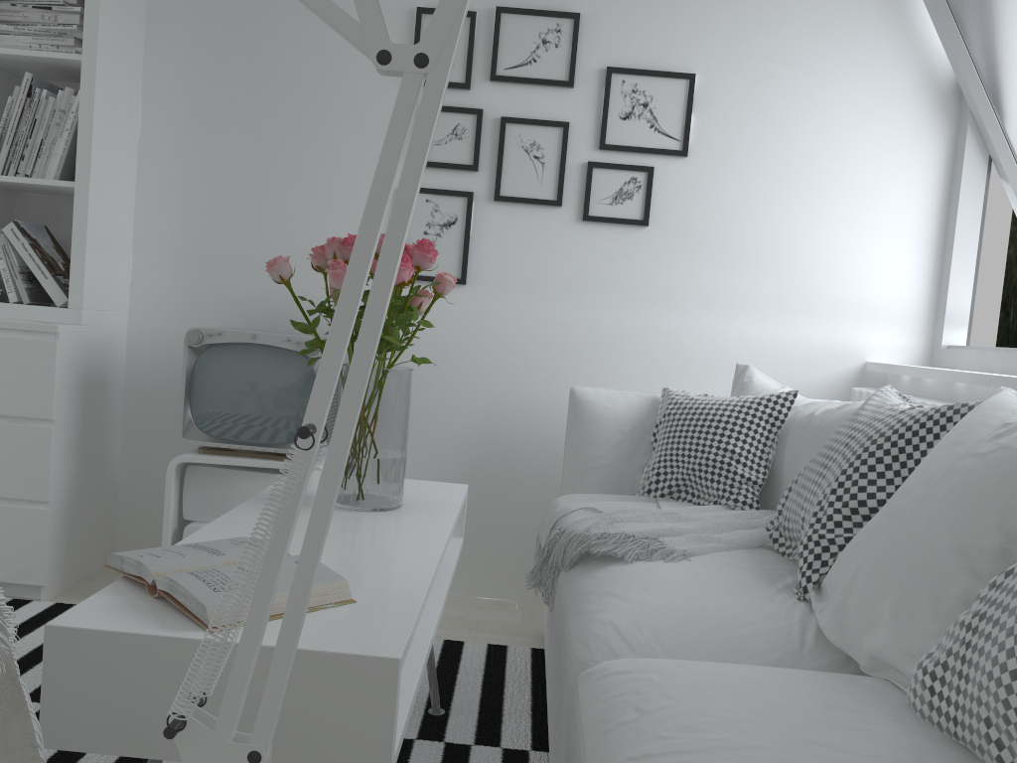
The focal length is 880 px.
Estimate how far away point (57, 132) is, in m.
2.740
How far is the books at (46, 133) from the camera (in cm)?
279.3
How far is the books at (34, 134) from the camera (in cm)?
277.2
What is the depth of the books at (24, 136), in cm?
279.3
